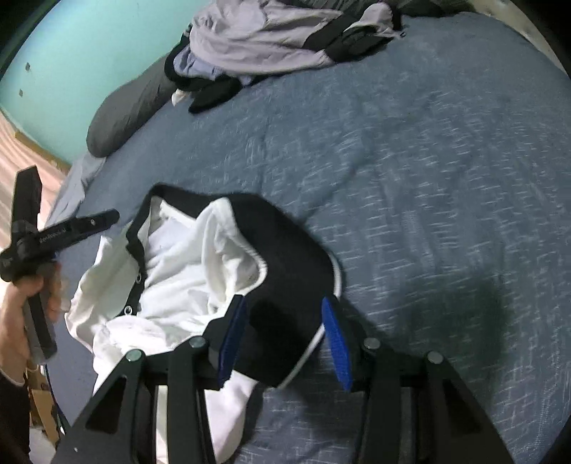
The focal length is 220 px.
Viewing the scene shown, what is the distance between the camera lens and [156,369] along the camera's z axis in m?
0.06

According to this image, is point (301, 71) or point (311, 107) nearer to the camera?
point (311, 107)

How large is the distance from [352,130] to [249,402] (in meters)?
0.25

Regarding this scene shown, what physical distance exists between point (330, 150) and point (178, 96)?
0.70m

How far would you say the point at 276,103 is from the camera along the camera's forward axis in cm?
27.3

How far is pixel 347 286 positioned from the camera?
0.13 metres

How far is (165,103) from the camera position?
2.081ft

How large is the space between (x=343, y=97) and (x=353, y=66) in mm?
117

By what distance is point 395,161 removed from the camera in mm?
153

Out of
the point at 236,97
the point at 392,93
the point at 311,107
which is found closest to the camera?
the point at 392,93

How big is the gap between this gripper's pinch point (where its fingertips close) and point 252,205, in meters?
0.07

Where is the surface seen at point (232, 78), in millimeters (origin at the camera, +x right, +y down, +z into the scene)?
(-109, -354, 359)

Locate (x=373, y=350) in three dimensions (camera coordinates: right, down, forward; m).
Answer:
(0.033, 0.038, 0.069)

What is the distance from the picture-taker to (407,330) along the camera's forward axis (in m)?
0.11

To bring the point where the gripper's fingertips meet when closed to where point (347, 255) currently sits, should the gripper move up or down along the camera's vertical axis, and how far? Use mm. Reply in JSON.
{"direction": "up", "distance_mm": 30}

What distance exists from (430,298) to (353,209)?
8.2 cm

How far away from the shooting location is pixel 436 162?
0.14 meters

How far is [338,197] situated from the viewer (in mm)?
161

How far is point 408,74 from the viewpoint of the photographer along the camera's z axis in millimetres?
191

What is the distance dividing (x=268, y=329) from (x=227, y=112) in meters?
0.37

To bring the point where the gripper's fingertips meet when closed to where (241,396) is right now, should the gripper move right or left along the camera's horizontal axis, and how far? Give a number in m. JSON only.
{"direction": "left", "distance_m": 0.030}

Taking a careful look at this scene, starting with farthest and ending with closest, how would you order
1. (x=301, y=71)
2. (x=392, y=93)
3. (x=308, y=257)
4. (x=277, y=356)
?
(x=301, y=71), (x=392, y=93), (x=308, y=257), (x=277, y=356)

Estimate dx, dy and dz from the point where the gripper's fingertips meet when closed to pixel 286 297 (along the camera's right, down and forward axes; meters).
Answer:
(0.000, -0.007, -0.007)

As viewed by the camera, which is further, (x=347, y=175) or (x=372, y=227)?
(x=347, y=175)

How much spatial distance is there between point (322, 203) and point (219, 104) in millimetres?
371

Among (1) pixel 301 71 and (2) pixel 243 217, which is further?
(1) pixel 301 71

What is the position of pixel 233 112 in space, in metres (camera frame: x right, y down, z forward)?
(-0.086, -0.226, 0.320)
